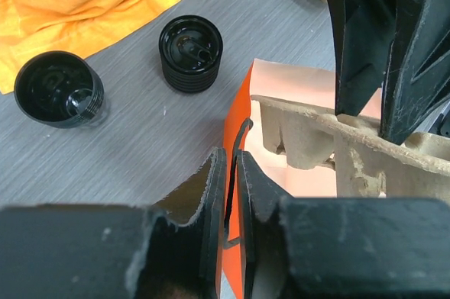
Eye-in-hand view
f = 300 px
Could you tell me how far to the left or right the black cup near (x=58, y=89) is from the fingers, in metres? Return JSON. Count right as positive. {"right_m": -0.241}
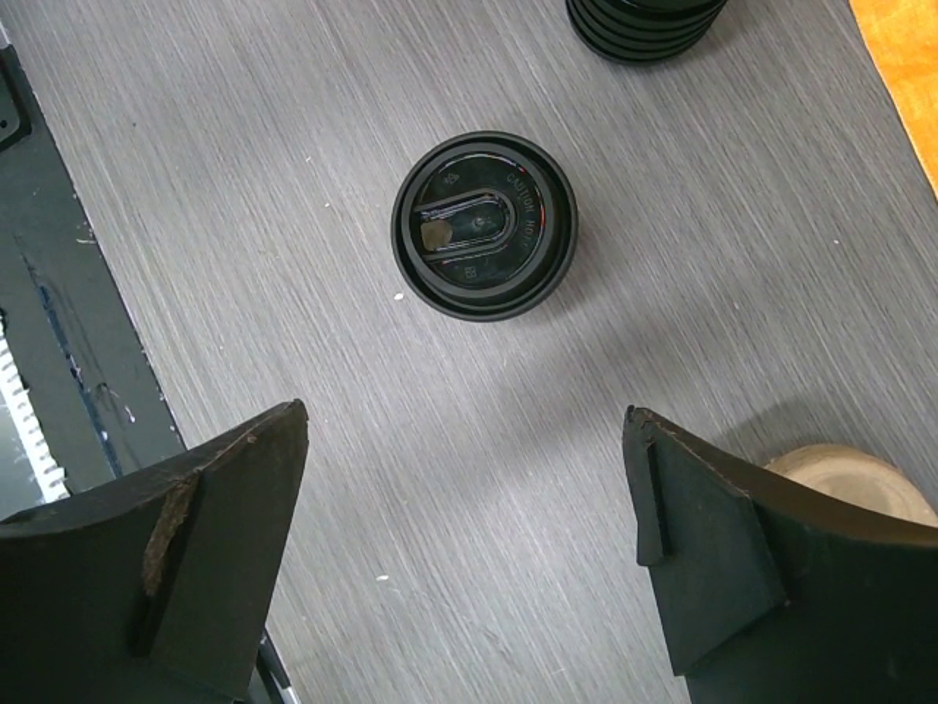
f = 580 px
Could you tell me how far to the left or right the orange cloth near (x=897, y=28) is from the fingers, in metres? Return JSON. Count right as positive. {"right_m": 0.236}
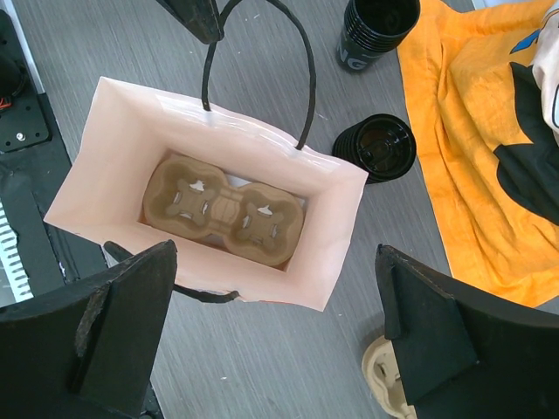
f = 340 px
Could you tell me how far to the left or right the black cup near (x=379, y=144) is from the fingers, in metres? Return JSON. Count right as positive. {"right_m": 0.135}
